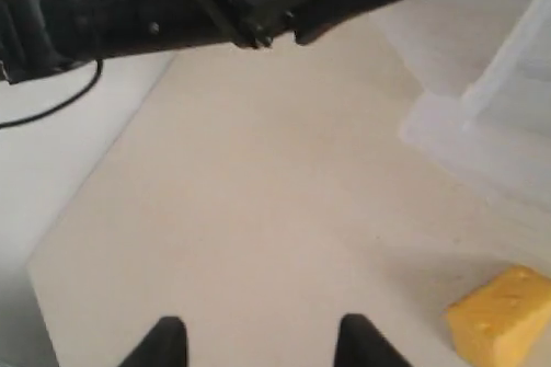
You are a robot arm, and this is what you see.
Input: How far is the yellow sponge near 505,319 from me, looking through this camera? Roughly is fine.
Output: 0.30 meters
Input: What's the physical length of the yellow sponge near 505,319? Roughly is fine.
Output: 0.07 meters
